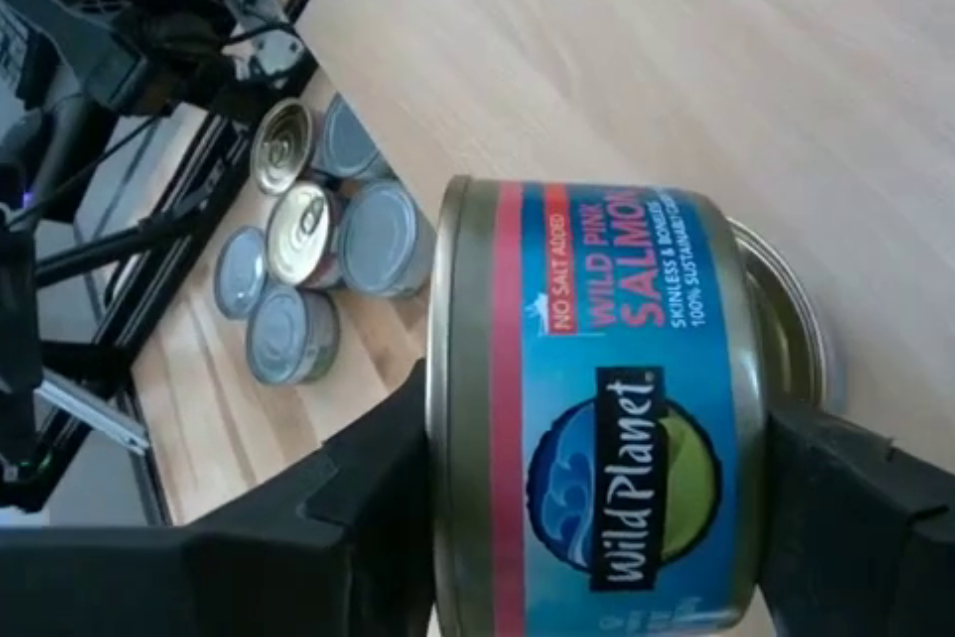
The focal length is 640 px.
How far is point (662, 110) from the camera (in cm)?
21.7
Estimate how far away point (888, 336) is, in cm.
16.6
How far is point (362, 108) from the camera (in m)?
0.315
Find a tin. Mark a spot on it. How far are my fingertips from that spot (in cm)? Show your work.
Where the fingertips would meet: at (590, 395), depth ≈ 10.9 cm
Tin: at (594, 397), depth ≈ 8.2 cm
Forward = object depth - fingertip depth = 8.2 - 10.9 = -2.7 cm
Right of the fingertips ≈ -0.2 cm
Down from the fingertips ≈ -0.4 cm
Total distance = √(forward² + right² + down²) = √((-2.7)² + (-0.2)² + (-0.4)²) = 2.7 cm
